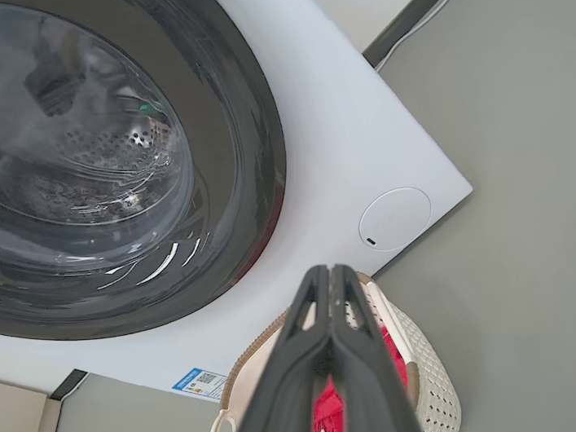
The z-distance from the camera to point column 290, row 228 is 53.1 centimeters.
Straight-line distance, point column 134, row 300 to point column 290, row 228: 22.1 centimeters.
Point column 3, row 300 lies at roughly 51.8 centimeters from the camera.
